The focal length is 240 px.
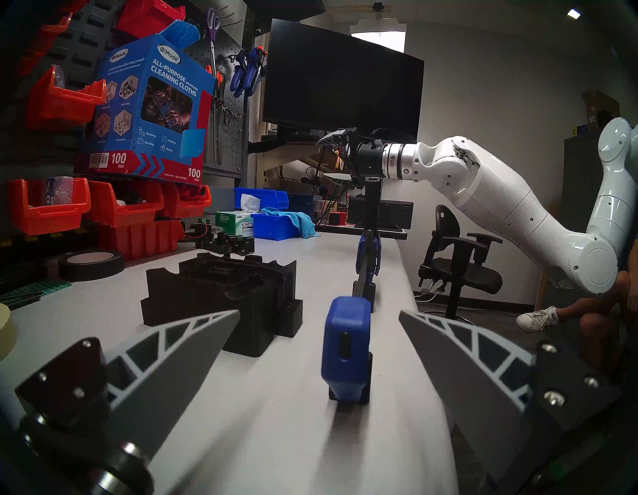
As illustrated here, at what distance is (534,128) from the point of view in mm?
2031

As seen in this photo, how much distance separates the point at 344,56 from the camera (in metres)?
0.773

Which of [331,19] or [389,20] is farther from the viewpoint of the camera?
[331,19]

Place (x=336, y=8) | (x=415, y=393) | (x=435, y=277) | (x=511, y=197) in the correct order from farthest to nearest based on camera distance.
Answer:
1. (x=336, y=8)
2. (x=435, y=277)
3. (x=511, y=197)
4. (x=415, y=393)

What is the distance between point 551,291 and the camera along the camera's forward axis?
6.315 feet

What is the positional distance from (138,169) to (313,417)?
1.373ft

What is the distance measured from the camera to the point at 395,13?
209.5 cm

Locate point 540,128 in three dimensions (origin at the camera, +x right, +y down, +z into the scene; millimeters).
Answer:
(2287, -1237, 2012)

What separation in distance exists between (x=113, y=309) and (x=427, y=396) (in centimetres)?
32.8

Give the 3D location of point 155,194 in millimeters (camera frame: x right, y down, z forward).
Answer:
(-300, -99, 415)

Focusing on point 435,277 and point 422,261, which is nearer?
point 435,277

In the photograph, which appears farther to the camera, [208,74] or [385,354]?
[208,74]

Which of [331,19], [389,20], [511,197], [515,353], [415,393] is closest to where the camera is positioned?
[515,353]

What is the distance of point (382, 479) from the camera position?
100mm

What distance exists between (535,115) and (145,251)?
332.3 cm

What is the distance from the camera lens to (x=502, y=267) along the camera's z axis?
2.360 metres

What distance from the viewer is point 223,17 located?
0.564 m

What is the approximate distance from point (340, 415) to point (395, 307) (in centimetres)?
19.8

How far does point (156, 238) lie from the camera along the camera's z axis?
1.565 ft

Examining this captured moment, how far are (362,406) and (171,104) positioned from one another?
0.508 m

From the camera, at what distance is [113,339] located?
7.53 inches

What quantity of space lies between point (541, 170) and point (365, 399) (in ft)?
10.170

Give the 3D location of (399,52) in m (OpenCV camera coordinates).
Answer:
(0.312, -0.757, 0.827)
